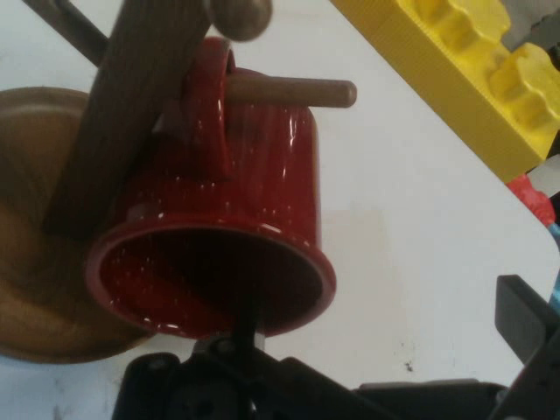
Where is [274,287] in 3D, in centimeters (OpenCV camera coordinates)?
(-0.3, 3.7, 24.9)

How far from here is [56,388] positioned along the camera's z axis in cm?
24.6

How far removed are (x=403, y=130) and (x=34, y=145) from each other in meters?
0.292

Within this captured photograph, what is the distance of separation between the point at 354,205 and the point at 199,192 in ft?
0.714

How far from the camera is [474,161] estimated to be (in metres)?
0.483

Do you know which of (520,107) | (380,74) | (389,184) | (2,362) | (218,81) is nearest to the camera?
(218,81)

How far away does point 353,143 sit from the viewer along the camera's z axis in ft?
1.367

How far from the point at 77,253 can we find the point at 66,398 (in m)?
0.070

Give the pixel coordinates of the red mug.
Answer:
(219, 236)

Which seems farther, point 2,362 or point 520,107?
point 520,107

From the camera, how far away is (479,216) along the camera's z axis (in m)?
0.453

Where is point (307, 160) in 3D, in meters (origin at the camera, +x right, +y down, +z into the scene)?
(0.012, -0.021, 0.231)

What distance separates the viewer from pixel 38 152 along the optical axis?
283mm

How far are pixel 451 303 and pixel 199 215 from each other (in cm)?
27.1

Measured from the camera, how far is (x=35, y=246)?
0.263 meters

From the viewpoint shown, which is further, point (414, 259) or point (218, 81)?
point (414, 259)

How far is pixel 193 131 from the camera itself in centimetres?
17.9

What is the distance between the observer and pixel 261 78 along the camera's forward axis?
173mm
